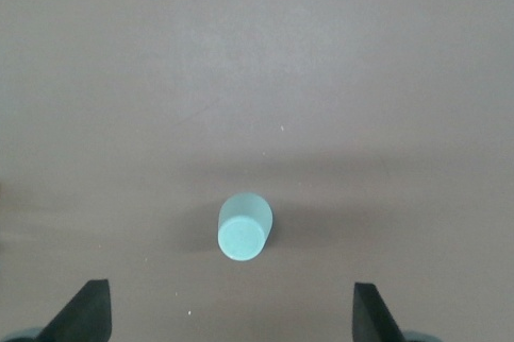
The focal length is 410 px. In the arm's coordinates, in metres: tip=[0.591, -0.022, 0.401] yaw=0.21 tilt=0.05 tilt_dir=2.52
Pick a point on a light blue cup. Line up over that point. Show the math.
Light blue cup: pixel (245, 218)
Spot straight below the gripper: (263, 163)
Gap right in the image ≈ -0.020 m
Gap up in the image ≈ -0.056 m
Image right, in the arm's axes = (cos(yaw), sin(yaw)) = (cos(0.21), sin(0.21)) = (0.978, 0.208)
Image up, in the arm's axes = (-sin(yaw), cos(yaw)) = (-0.208, 0.978)
Move = gap right × image right + gap up × image up = -0.020 × (0.978, 0.208) + (-0.056) × (-0.208, 0.978) = (-0.008, -0.059) m
Target = tip + move = (0.591, -0.022) + (-0.008, -0.059) = (0.583, -0.081) m
Distance to move = √((-0.008)² + (-0.059)²) = 0.060 m
Lined up before the move (within 0.02 m)? 0.060 ≥ 0.02, so no
